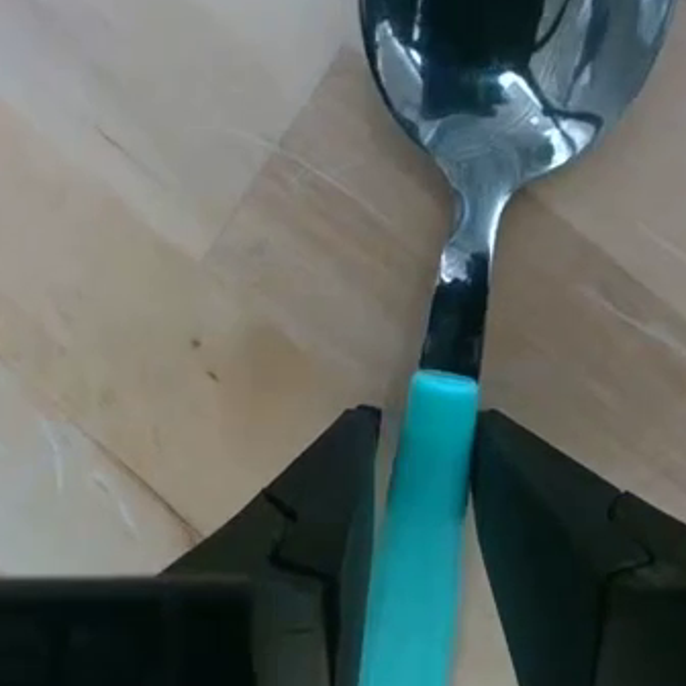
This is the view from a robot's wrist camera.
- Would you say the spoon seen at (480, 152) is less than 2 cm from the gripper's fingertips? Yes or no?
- No
